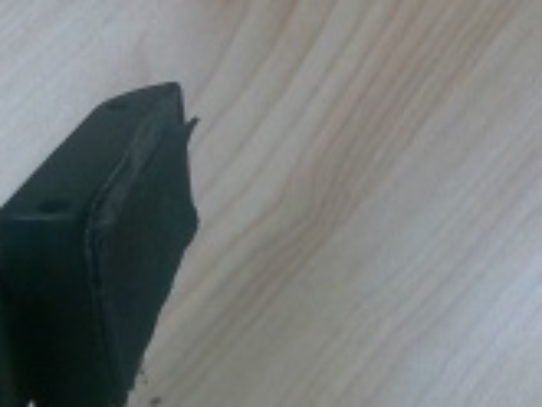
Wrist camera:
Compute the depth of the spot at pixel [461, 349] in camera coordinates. I'd say 20.8cm.
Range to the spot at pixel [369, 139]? Its depth is about 21.9cm.
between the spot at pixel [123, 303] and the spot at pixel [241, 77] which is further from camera The spot at pixel [241, 77], it's more distant.
